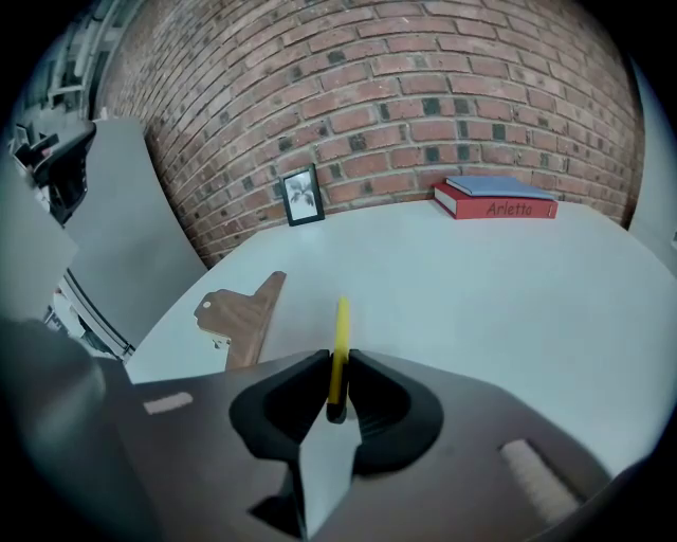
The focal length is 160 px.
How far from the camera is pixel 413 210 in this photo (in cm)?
33.2

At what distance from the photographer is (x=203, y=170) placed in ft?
1.408

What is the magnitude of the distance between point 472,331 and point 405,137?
1.378 ft

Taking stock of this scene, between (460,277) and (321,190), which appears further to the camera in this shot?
(321,190)

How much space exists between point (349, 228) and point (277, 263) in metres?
0.161

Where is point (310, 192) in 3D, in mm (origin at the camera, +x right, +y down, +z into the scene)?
(-80, -212, 409)

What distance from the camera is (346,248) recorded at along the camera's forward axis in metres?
0.259

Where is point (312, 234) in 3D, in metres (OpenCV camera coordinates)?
(-0.062, -0.079, 0.354)

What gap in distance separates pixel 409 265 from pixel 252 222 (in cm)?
56.9

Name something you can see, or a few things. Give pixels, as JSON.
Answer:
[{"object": "slim yellow utility knife", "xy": [339, 350]}]

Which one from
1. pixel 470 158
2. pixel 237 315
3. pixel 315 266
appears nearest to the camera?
pixel 237 315

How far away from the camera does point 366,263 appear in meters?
0.210

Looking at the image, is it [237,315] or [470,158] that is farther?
[470,158]

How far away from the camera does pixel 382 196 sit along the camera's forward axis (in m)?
0.405

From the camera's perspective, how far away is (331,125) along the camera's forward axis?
315 millimetres

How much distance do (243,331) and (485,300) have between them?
22.7cm

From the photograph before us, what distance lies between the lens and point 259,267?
0.943 ft

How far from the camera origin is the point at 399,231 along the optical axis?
0.261 m
